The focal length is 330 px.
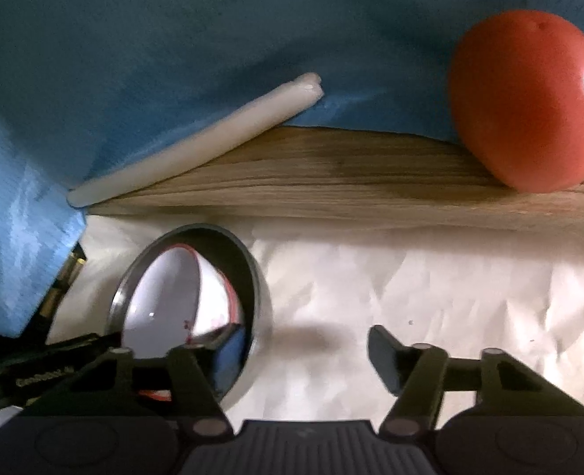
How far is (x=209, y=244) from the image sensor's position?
186 mm

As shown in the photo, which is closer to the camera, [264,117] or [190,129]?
[264,117]

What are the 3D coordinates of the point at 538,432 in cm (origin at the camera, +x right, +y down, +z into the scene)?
(4.7, 3.7, 4.1)

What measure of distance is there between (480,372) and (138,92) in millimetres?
240

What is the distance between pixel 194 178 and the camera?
20.1 centimetres

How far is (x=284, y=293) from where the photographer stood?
0.687ft

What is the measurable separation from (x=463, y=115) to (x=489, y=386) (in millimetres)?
93

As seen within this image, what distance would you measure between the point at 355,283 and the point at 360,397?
0.218 ft

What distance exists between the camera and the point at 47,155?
21.6 centimetres

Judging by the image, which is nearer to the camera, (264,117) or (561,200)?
(561,200)

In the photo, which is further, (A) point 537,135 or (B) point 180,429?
(A) point 537,135

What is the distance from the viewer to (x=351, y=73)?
6.37 inches

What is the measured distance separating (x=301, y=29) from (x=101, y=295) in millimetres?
280

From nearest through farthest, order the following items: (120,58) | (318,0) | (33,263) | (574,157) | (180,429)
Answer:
(180,429) < (574,157) < (318,0) < (120,58) < (33,263)

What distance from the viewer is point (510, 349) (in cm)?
13.5

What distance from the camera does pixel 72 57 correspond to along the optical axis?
0.16 metres

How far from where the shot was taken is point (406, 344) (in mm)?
163

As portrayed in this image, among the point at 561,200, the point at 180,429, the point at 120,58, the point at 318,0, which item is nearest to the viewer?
the point at 180,429

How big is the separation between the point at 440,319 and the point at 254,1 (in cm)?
19.5

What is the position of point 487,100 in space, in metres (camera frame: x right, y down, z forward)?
(0.064, -0.047, 0.088)

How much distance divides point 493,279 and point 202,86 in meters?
0.21

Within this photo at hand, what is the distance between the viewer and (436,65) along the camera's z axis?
5.24 inches

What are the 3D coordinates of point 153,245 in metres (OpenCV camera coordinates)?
(-0.089, 0.004, 0.197)
